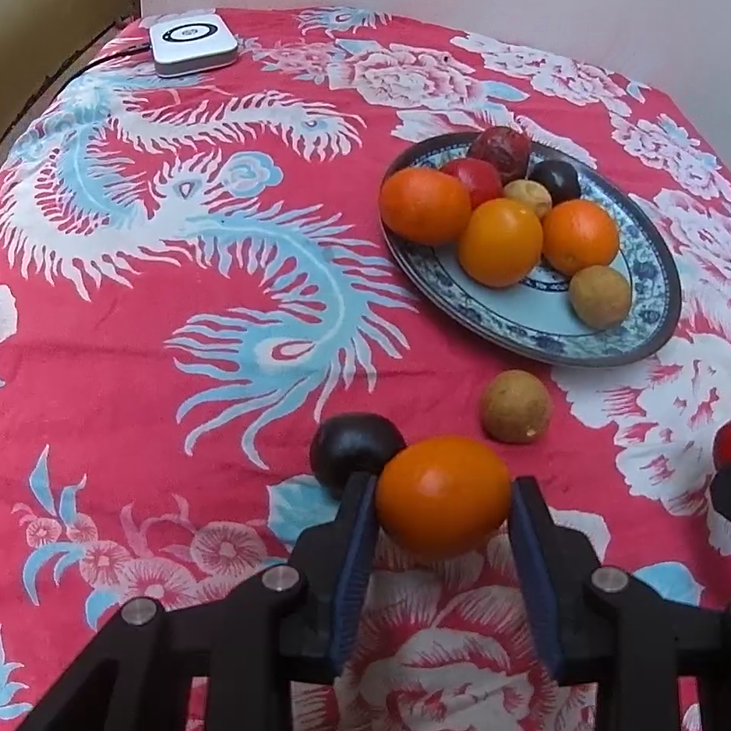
Operator: Suppose the picture is shown in a mirror. Does the red apple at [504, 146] then appear on the left?
1: yes 2: no
Robot: 1
Operator: Which edge of the photo, right or left, is the red apple farther from?
1: left 2: right
Robot: 1
